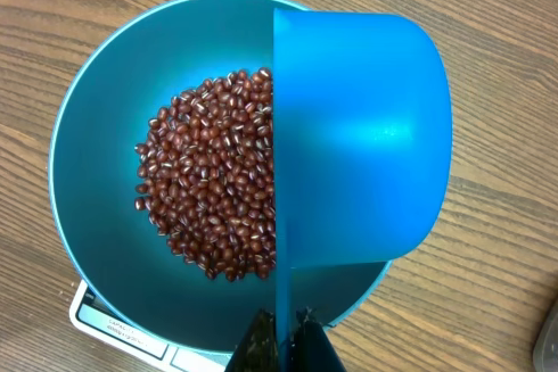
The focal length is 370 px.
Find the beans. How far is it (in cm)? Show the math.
Location: (213, 165)
Opposite edges: (202, 83), (206, 275)
Apparent size = √((206 − 202)² + (275 − 83)²) = 192 px
Physical size ≈ 11.4 cm
Distance from the camera = focal length × physical size / apparent size = 370 × 11.4 / 192 = 22.0 cm
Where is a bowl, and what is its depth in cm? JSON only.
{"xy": [106, 223], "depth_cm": 19.2}
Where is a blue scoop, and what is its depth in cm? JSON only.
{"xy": [361, 143], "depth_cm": 9.4}
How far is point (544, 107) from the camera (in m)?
0.274
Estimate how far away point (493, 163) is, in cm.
27.4
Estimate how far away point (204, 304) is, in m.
0.202
